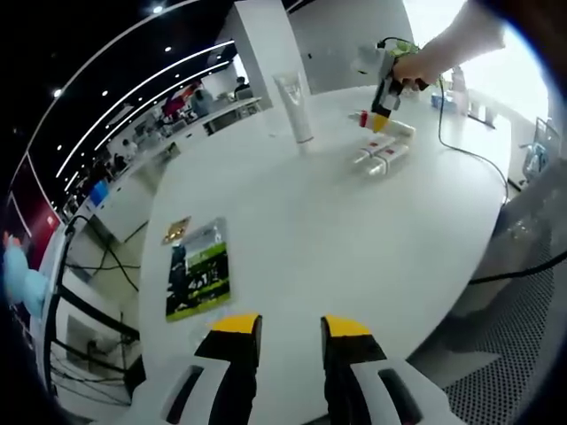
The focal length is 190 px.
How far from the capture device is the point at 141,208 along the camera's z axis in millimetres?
1961

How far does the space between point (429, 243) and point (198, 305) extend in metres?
0.29

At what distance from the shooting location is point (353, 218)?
23.1 cm

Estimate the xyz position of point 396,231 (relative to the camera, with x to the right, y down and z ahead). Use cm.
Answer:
(12.4, 0.2, 20.0)

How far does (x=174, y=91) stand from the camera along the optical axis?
296.0 cm

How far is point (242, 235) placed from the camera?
0.26m

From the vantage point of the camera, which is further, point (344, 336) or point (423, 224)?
point (423, 224)

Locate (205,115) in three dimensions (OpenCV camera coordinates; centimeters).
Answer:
(-152.2, -202.4, 259.5)

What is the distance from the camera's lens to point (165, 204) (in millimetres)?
440

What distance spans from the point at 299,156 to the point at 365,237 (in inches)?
10.05

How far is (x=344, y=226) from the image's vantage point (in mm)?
227

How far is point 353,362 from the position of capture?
0.200 feet

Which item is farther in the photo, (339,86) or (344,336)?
(339,86)

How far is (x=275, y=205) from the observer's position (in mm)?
287

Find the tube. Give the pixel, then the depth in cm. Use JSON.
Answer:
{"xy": [295, 106], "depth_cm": 29.8}

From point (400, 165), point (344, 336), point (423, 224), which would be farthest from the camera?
point (400, 165)

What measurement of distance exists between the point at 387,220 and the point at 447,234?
0.280 ft

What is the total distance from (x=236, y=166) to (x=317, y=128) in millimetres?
254
